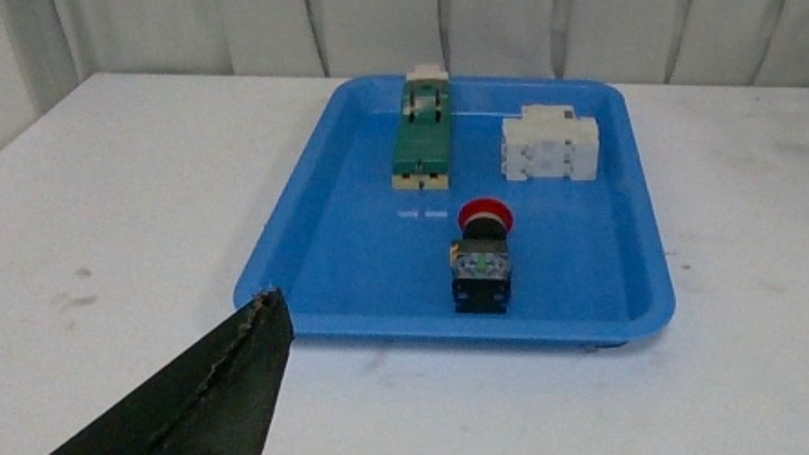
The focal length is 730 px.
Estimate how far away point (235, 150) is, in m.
0.630
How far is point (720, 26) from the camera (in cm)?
70.8
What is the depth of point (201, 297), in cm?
47.3
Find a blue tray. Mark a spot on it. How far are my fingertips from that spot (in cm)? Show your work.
Where the fingertips would meet: pixel (570, 301), depth ≈ 10.2 cm
Blue tray: pixel (334, 230), depth ≈ 53.5 cm
Forward = object depth - fingertip depth = 53.5 - 10.2 = 43.3 cm
Right of the fingertips ≈ -13.5 cm
Down from the fingertips ≈ 3.9 cm
Straight-line distance = sqrt(forward^2 + right^2 + down^2) = sqrt(43.3^2 + (-13.5)^2 + 3.9^2) = 45.5 cm
